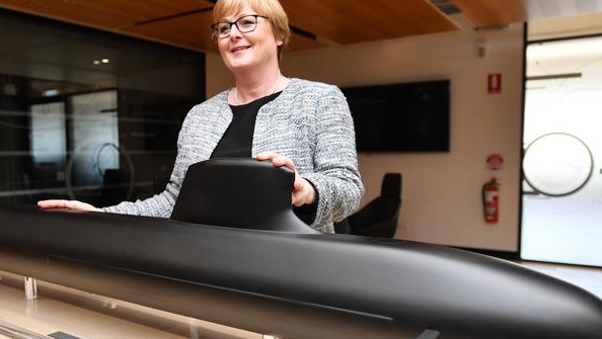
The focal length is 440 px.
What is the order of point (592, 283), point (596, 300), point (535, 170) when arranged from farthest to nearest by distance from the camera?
point (535, 170)
point (592, 283)
point (596, 300)

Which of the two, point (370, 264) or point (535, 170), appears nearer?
point (370, 264)

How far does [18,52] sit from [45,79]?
29 cm

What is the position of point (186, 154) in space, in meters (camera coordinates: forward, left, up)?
(1.01, 0.26, 0.03)

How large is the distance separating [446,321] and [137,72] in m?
4.68

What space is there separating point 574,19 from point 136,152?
14.2 feet

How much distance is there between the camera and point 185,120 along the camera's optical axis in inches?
42.5

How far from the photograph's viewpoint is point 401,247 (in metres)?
0.68

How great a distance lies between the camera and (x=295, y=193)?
77 cm

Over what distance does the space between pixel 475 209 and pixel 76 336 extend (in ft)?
13.3

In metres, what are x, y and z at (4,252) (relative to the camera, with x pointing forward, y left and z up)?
(1.10, 0.74, -0.21)

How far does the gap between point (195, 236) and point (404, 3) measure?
9.90 feet

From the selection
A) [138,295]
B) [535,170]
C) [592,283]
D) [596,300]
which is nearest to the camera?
[596,300]

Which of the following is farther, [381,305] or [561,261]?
[561,261]

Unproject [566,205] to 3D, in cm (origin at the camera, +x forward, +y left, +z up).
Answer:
(404, -238, -33)

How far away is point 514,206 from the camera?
4.14m

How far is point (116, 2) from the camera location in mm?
3358

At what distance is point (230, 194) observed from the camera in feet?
2.57

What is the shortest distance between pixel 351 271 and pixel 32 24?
165 inches

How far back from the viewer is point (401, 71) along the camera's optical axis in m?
4.58

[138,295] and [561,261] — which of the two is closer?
[138,295]

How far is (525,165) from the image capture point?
416cm

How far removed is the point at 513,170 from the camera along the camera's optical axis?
4139 mm
